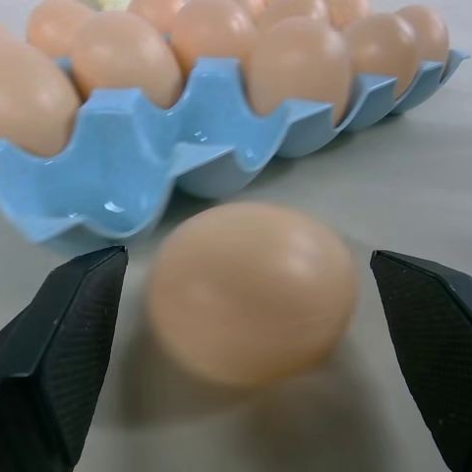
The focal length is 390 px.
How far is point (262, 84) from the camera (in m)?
0.149
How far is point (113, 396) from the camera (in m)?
0.090
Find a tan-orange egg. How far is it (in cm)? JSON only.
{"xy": [120, 53], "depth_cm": 14.0}
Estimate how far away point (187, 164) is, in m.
0.108
